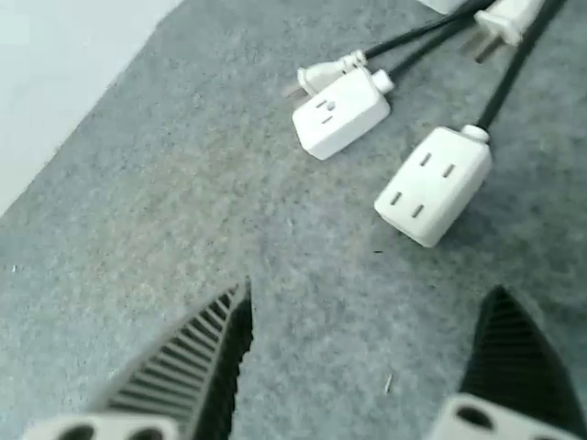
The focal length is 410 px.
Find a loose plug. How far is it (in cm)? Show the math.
Position in the image: (321, 75)
Endpoints: (284, 95), (360, 50)
Size in the image = √((360 − 284)² + (95 − 50)²) = 88 px
Real size ≈ 5.1 cm
Depth = focal length × real size / size in the image = 410 × 5.1 / 88 = 23.8 cm
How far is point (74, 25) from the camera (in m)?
0.385
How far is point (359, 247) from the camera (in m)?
0.209
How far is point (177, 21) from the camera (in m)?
0.386
